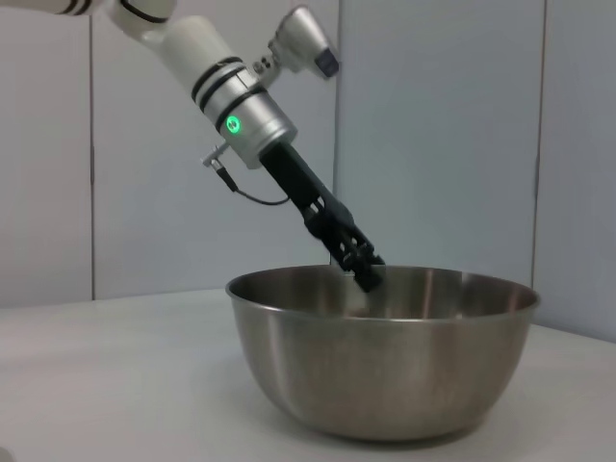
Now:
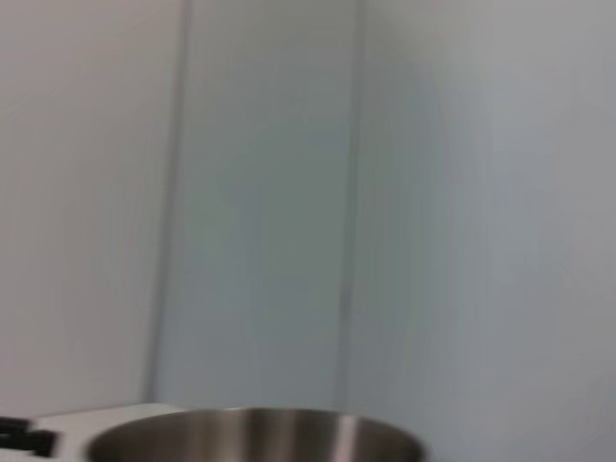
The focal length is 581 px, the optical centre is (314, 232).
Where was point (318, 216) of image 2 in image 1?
[483, 90]
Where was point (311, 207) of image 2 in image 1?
[475, 80]
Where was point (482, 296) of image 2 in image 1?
out of view
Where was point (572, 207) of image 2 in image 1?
out of view
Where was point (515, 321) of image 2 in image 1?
out of view
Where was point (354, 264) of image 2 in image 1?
[524, 141]
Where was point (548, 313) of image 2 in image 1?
out of view
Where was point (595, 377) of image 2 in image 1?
out of view
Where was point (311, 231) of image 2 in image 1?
[475, 107]
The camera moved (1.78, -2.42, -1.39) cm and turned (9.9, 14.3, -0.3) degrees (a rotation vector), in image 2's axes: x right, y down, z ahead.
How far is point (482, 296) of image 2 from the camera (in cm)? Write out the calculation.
Match in image 1: out of view, so can't triangulate
Depth by eye ~ 67.5 cm
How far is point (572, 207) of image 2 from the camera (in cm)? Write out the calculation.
Match in image 1: out of view, so can't triangulate
Depth by eye ~ 61.3 cm
